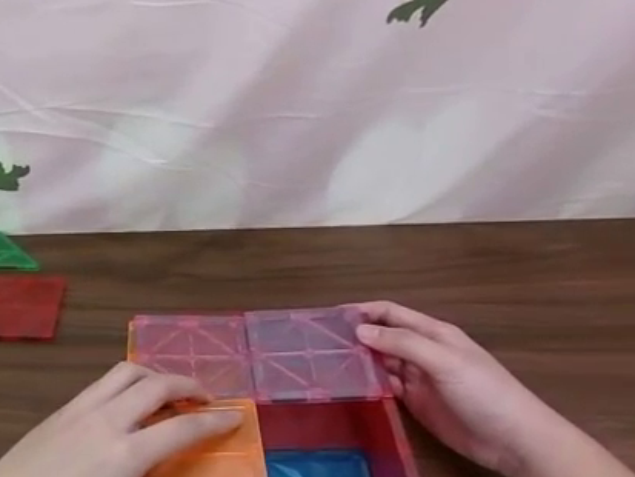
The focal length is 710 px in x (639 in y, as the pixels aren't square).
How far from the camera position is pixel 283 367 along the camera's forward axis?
1.525ft

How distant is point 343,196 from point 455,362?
235 mm

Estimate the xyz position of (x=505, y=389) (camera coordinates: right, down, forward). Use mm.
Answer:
(105, 99, 461)

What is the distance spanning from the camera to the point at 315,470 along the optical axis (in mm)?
491

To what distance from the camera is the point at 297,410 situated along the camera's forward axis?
52.7 cm

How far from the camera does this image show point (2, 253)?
2.003ft

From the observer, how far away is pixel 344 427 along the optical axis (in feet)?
1.675

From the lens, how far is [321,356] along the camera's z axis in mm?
475

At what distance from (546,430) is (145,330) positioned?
24.2cm

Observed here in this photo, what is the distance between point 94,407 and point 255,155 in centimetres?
31.1

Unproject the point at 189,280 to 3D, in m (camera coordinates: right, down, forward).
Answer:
(-0.107, 0.039, 0.619)

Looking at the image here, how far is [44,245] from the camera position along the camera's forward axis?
63.7 cm

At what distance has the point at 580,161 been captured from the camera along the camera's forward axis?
66.5 centimetres

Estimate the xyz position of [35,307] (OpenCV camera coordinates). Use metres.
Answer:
(-0.231, 0.062, 0.565)

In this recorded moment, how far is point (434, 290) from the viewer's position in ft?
2.084

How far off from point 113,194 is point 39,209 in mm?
74

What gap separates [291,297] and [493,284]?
0.525 feet
